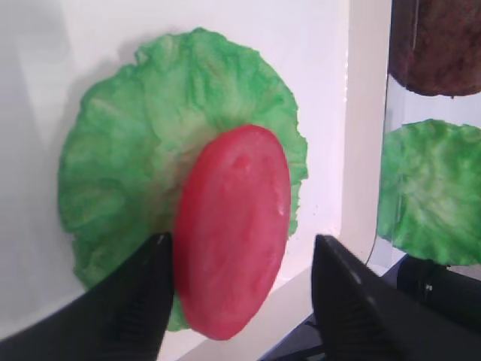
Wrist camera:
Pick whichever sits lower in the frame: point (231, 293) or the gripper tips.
point (231, 293)

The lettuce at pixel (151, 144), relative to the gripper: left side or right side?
left

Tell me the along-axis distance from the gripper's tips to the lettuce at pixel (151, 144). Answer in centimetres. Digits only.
2.1

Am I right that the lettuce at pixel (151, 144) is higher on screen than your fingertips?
yes

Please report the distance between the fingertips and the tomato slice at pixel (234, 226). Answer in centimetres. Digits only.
1.0

